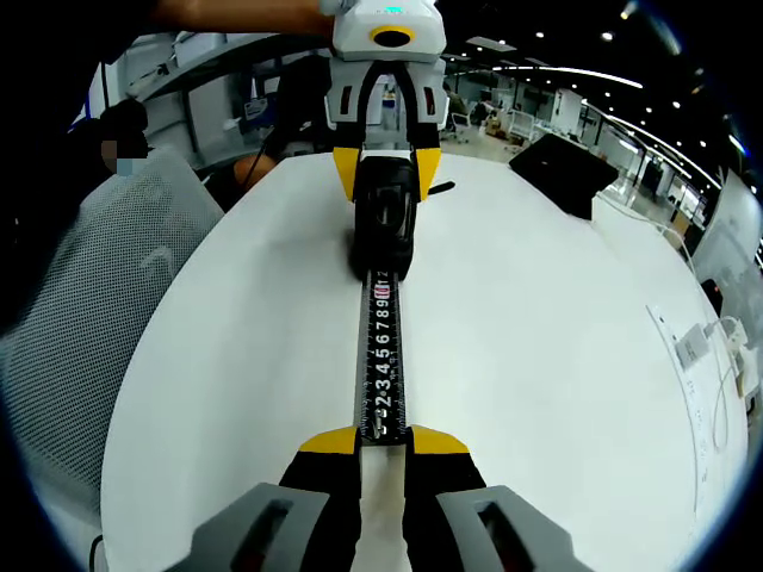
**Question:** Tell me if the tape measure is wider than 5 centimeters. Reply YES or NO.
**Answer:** NO

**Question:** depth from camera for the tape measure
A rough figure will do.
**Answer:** 15 centimeters

